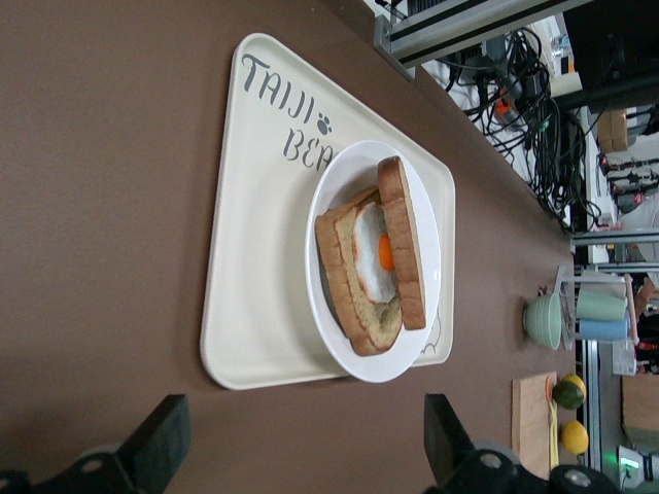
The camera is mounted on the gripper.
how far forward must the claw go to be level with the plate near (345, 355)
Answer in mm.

164 millimeters.

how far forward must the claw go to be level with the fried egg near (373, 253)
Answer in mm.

188 millimeters.

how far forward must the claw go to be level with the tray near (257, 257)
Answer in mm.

139 millimeters.

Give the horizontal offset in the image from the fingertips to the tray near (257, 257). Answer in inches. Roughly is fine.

Left by 2 inches.

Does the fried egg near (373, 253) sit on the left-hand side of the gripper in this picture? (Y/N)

N.

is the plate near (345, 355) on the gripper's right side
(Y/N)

Y.

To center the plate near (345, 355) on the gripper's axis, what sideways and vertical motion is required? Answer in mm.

Right by 20 millimeters, down by 39 millimeters.

